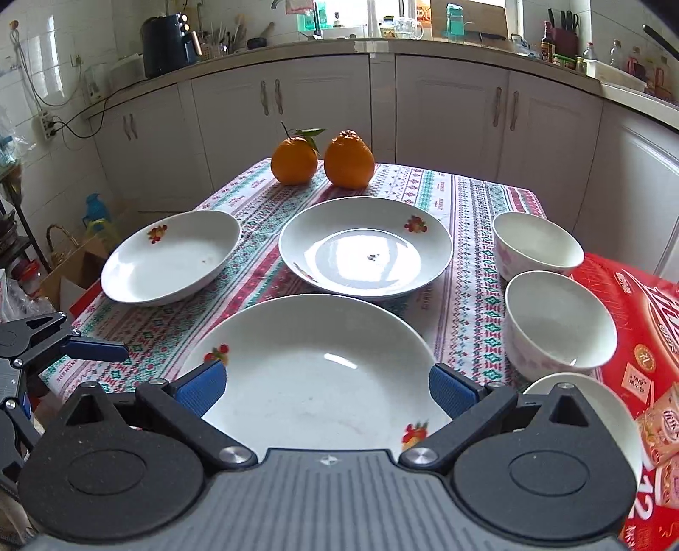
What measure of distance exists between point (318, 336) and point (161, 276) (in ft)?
0.711

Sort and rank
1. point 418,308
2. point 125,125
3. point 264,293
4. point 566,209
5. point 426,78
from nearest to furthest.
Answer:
point 418,308, point 264,293, point 426,78, point 566,209, point 125,125

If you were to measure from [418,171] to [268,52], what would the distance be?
31.37 inches

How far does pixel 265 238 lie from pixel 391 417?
0.885ft

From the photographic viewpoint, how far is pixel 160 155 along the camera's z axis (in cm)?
131.4

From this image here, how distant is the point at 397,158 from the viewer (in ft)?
3.456

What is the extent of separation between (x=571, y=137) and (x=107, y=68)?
7.191 feet

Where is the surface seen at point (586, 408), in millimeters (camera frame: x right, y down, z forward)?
(76, 35, 65)

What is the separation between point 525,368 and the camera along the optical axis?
19.9 centimetres

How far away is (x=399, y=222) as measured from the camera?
1.223 ft

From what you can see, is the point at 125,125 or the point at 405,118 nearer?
the point at 405,118

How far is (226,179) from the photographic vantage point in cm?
131.5

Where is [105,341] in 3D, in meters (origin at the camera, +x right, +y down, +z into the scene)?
(-0.172, 0.039, 0.198)

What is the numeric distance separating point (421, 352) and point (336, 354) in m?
0.067

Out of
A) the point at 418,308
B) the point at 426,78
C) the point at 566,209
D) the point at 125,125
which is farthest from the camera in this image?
the point at 125,125

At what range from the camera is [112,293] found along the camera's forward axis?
28.4 centimetres

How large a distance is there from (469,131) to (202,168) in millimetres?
1140

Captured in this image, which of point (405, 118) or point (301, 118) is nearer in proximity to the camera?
point (405, 118)

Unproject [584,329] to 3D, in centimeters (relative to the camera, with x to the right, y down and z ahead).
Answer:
(22.4, 3.3, 20.9)

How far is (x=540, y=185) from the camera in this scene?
916mm

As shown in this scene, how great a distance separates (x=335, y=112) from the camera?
99.9 centimetres

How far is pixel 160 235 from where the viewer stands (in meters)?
0.387

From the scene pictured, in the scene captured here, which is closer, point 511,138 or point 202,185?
point 511,138
